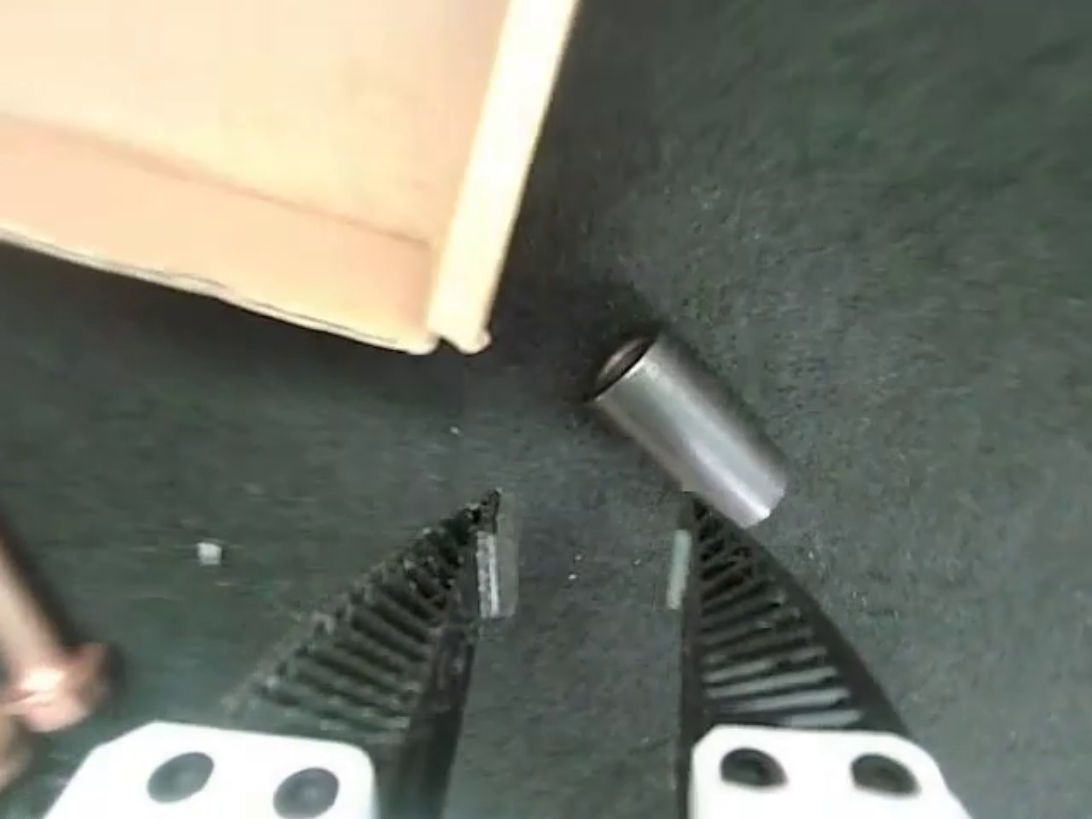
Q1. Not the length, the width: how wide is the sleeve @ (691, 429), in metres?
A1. 0.018 m.

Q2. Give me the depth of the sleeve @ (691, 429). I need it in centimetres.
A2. 13.2 cm.

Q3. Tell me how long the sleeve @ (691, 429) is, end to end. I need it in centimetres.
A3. 3.9 cm.

